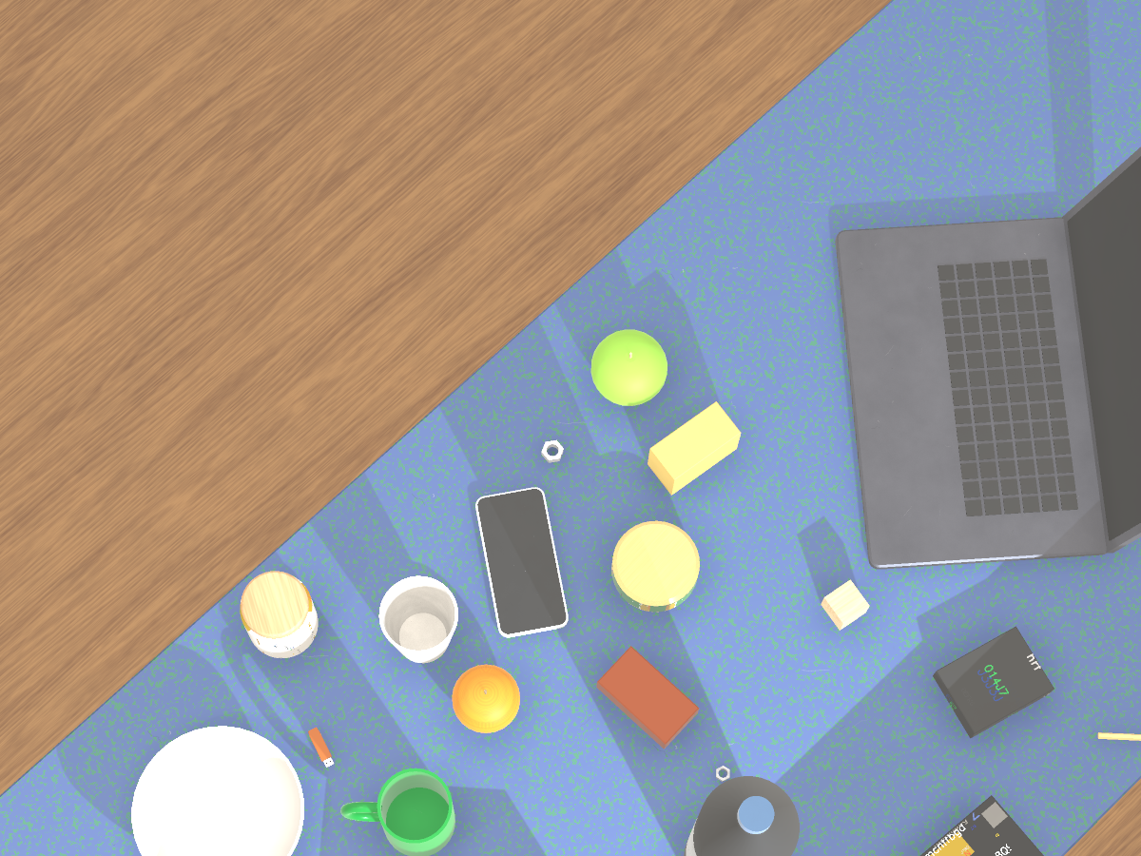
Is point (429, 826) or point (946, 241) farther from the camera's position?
point (946, 241)

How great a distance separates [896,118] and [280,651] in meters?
0.840

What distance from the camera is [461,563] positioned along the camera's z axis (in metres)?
2.582

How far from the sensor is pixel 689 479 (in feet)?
8.519

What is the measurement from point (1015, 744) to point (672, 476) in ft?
1.380

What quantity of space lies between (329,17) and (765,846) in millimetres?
1686

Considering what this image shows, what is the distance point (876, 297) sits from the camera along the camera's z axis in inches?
104.47

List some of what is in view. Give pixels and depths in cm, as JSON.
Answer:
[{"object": "can", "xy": [655, 566], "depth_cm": 254.8}]

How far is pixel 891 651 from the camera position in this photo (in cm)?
256.3

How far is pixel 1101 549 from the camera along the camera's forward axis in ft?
8.473

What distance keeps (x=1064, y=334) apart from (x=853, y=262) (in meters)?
0.224

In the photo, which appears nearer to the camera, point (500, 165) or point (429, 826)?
point (429, 826)

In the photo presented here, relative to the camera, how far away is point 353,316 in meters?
3.447

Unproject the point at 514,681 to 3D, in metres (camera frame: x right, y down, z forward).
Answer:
(-0.053, 0.242, 2.510)

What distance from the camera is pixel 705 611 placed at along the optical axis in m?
2.572

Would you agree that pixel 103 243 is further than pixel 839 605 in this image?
Yes

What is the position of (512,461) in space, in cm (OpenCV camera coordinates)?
(-5.7, 3.4, 261.2)

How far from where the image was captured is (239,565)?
335.0 centimetres
